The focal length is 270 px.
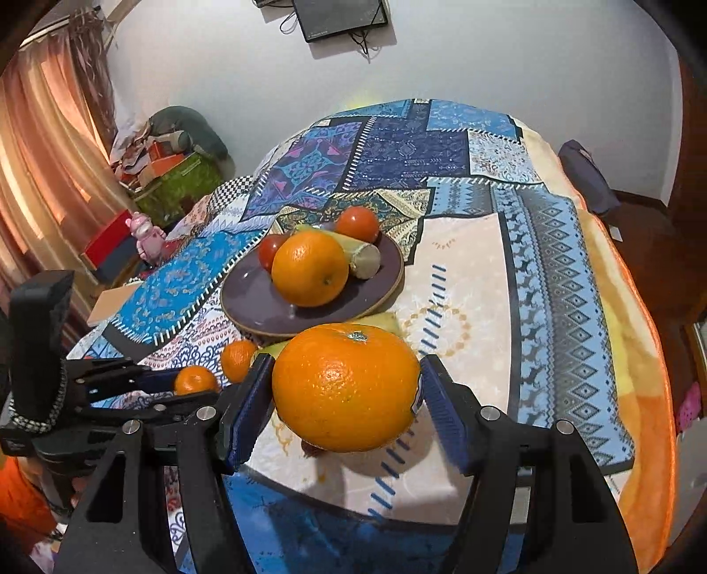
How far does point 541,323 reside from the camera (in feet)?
0.524

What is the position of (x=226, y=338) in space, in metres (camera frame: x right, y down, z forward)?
(-0.116, 0.045, 0.247)

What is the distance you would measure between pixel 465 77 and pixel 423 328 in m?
1.343

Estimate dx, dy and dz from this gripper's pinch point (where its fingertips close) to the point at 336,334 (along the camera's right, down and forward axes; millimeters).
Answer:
(-5, -21, -26)

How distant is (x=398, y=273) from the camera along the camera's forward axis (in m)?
0.248

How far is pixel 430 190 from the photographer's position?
0.364 meters

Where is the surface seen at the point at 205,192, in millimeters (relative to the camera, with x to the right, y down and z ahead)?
(-847, -604, 1418)

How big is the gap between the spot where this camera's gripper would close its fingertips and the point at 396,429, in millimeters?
47

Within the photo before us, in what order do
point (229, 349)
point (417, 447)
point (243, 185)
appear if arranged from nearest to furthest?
1. point (417, 447)
2. point (229, 349)
3. point (243, 185)

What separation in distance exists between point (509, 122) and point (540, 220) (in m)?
0.406

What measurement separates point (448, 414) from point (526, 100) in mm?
1524

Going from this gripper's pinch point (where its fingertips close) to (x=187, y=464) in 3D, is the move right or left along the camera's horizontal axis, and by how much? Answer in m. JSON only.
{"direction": "left", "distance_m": 0.041}

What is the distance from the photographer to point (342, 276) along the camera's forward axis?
0.233 m

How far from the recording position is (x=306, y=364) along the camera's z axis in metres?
0.093

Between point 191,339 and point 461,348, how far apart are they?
0.855 feet

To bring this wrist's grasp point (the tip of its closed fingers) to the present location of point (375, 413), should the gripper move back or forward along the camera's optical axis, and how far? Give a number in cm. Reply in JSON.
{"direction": "back", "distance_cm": 4.6}

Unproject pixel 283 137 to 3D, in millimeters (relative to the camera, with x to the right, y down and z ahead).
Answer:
(-351, -871, 1335)

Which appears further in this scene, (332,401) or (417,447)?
(417,447)

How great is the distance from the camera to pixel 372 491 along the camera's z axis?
0.416 feet

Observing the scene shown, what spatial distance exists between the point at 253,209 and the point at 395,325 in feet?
1.392

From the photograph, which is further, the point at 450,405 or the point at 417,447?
the point at 417,447

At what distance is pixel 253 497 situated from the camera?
0.435 feet

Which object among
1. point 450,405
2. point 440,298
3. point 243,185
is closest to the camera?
point 450,405

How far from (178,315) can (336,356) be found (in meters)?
0.298

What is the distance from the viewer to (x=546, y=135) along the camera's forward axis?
958 mm

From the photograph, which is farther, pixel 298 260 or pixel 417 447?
pixel 298 260

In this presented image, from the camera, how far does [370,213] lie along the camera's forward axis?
0.292 metres
